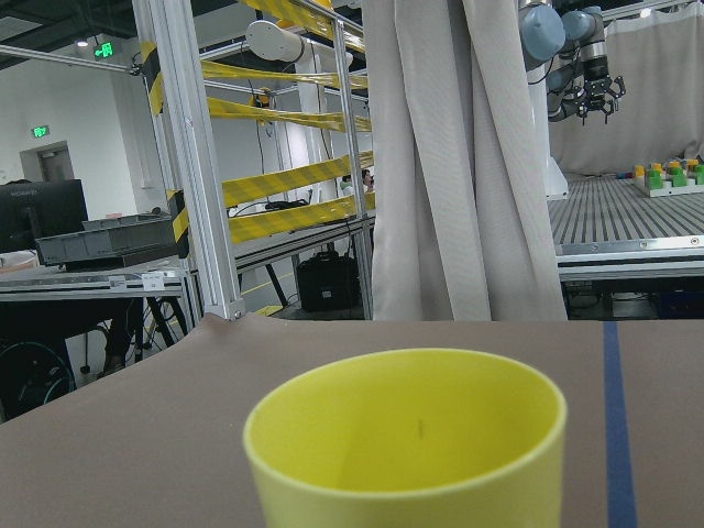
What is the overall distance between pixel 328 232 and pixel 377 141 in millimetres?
1051

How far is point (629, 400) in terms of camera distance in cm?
28.7

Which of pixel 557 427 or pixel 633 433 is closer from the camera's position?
pixel 557 427

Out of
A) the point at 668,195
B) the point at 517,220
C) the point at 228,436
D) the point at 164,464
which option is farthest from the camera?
the point at 668,195

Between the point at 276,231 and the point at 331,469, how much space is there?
5.419 feet

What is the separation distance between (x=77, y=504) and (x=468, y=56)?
92.0 cm

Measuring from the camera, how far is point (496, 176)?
93.1 centimetres

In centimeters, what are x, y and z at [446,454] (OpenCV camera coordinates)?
(2.8, 5.5, 15.1)

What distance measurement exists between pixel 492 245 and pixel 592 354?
23.78 inches

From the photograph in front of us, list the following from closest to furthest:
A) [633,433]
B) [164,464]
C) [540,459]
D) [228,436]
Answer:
[540,459], [633,433], [164,464], [228,436]

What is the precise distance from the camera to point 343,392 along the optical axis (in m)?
0.14

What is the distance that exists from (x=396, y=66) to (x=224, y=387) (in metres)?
0.77

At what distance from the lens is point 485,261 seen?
0.95 m

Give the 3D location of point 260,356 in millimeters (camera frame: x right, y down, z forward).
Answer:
(-81, 79, 450)

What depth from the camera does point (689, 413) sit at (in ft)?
0.88

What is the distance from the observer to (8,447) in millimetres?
336

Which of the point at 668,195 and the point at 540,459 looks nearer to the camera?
the point at 540,459

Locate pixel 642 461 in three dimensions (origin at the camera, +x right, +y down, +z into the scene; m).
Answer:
(0.132, 0.088, 0.231)

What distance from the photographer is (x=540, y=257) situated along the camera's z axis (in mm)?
905

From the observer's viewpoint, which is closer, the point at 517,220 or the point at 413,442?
the point at 413,442

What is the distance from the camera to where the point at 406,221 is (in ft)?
3.33

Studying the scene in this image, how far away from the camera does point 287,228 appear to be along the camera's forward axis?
1.83m

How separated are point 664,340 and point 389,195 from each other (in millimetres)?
695
